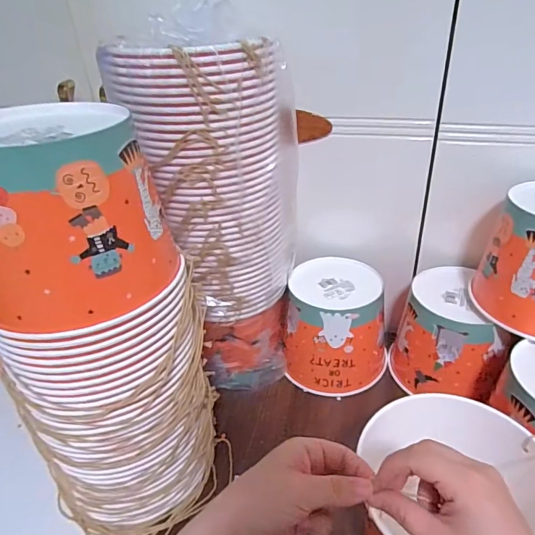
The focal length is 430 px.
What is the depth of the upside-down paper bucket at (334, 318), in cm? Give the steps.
Opposite edges: (336, 256), (336, 397)
Actual size ≈ 20.3 cm
Size in the image = 397 - 256 = 141 px
Distance from the camera = focal length · actual size / size in the image = 430 · 20.3 / 141 = 61.9 cm
